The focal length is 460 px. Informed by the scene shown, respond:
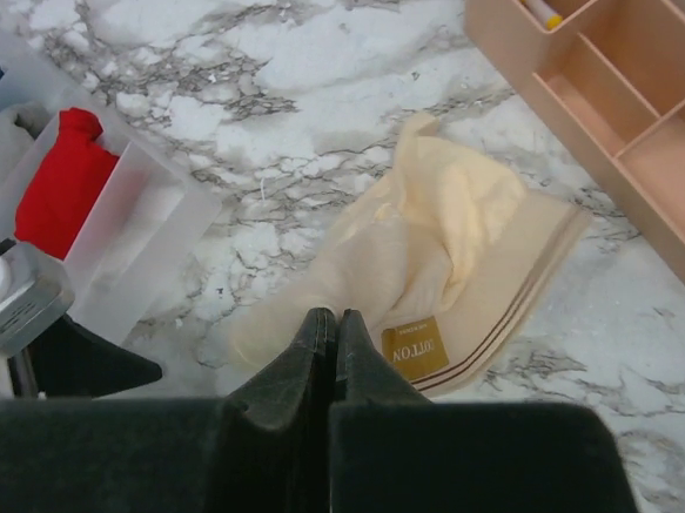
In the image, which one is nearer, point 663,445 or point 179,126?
point 663,445

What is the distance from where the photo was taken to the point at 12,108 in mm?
434

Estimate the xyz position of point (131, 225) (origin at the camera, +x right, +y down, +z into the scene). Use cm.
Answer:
(-19.3, -2.8, 42.6)

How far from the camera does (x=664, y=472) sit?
304 mm

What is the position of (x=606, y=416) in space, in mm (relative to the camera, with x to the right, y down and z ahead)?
(188, 114, 317)

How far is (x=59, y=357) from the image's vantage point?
1.031ft

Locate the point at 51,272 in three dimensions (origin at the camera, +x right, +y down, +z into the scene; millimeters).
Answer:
(-141, 8, 225)

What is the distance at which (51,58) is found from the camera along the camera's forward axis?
47.1 cm

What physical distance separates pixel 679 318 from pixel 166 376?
15.89 inches

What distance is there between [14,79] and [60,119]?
5.11 inches

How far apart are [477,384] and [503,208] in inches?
5.24

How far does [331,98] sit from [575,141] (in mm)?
198

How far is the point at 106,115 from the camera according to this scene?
17.26 inches

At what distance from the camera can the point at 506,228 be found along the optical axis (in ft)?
0.983

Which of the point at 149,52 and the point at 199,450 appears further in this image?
the point at 149,52

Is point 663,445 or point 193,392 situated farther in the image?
point 193,392

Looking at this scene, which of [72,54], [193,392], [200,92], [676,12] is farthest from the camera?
[72,54]

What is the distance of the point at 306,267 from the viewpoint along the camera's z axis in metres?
0.382

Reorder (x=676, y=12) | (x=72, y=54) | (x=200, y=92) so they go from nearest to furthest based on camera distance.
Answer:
(x=676, y=12), (x=200, y=92), (x=72, y=54)

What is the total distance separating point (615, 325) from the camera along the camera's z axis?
0.323 m

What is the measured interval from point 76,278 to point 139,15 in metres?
0.262

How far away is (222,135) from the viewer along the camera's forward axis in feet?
1.366

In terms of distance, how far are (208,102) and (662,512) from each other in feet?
1.575
